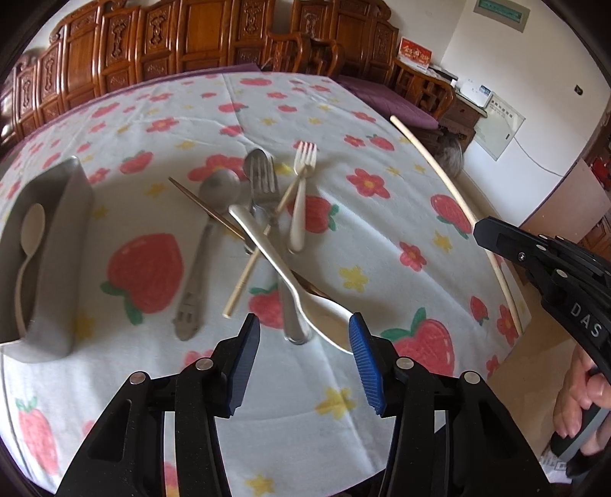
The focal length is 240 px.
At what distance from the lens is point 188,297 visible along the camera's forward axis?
16.2 centimetres

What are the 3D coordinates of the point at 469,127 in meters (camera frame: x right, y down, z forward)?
(1.137, -0.917, 1.131)

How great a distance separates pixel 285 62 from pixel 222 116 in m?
0.641

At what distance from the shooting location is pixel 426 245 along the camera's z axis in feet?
0.799

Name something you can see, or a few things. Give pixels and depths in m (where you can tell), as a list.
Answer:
- metal fork (264, 191): 0.228 m
- grey holder (50, 237)
- cream fork (300, 203): 0.225 m
- metal spoon (206, 237): 0.193 m
- white spoon (29, 237)

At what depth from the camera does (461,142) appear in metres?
1.247

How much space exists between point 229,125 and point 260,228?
0.221 metres

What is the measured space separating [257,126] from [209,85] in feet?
0.890

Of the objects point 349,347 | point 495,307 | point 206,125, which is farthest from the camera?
point 206,125

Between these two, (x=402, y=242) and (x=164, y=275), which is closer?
(x=164, y=275)

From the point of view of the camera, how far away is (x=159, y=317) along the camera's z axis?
0.485ft

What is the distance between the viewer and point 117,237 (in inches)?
6.78

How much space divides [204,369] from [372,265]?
174 mm

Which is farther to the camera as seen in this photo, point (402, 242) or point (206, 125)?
point (206, 125)

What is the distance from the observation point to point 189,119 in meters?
0.299

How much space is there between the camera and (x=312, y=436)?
0.417ft

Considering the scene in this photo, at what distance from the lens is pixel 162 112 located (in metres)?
0.306

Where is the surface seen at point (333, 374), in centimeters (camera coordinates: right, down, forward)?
(2.1, 8.2, 15.4)
